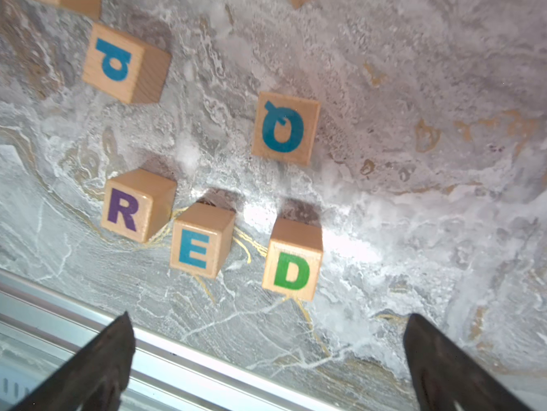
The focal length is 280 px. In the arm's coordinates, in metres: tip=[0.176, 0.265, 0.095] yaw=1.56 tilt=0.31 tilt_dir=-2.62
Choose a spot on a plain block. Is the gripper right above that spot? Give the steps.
Plain block: at (203, 230)
Going straight down, the gripper lands at: (283, 252)
Gap right in the image ~ -0.045 m
Gap up in the image ~ 0.009 m
Image right, in the arm's axes = (cos(yaw), sin(yaw)) = (cos(1.56), sin(1.56)) = (0.011, 1.000)
Image up, in the arm's axes = (-sin(yaw), cos(yaw)) = (-1.000, 0.011)
Move = gap right * image right + gap up * image up = -0.045 * (0.011, 1.000) + 0.009 * (-1.000, 0.011) = (-0.009, -0.045) m
New position = tip + move = (0.176, 0.265) + (-0.009, -0.045) = (0.167, 0.220) m
Distance to move = sqrt((-0.009)**2 + (-0.045)**2) = 0.046 m
Lined up (within 0.02 m)? 0.046 >= 0.02, so no
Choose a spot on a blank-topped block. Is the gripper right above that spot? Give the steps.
Blank-topped block: at (293, 261)
Going straight down, the gripper lands at: (283, 252)
Gap right in the image ~ 0.006 m
Gap up in the image ~ -0.005 m
Image right, in the arm's axes = (cos(yaw), sin(yaw)) = (cos(1.56), sin(1.56)) = (0.011, 1.000)
Image up, in the arm's axes = (-sin(yaw), cos(yaw)) = (-1.000, 0.011)
Move = gap right * image right + gap up * image up = 0.006 * (0.011, 1.000) + (-0.005) * (-1.000, 0.011) = (0.005, 0.006) m
New position = tip + move = (0.176, 0.265) + (0.005, 0.006) = (0.181, 0.271) m
Distance to move = sqrt(0.005**2 + 0.006**2) = 0.008 m
Lined up (within 0.02 m)? 0.008 < 0.02, so yes
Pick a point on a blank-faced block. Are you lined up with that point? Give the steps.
Blank-faced block: at (140, 194)
Going straight down, the gripper lands at: (283, 252)
Gap right in the image ~ -0.081 m
Gap up in the image ~ 0.027 m
Image right, in the arm's axes = (cos(yaw), sin(yaw)) = (cos(1.56), sin(1.56)) = (0.011, 1.000)
Image up, in the arm's axes = (-sin(yaw), cos(yaw)) = (-1.000, 0.011)
Move = gap right * image right + gap up * image up = -0.081 * (0.011, 1.000) + 0.027 * (-1.000, 0.011) = (-0.028, -0.081) m
New position = tip + move = (0.176, 0.265) + (-0.028, -0.081) = (0.148, 0.184) m
Distance to move = sqrt((-0.028)**2 + (-0.081)**2) = 0.086 m
Lined up (within 0.02 m)? 0.086 >= 0.02, so no
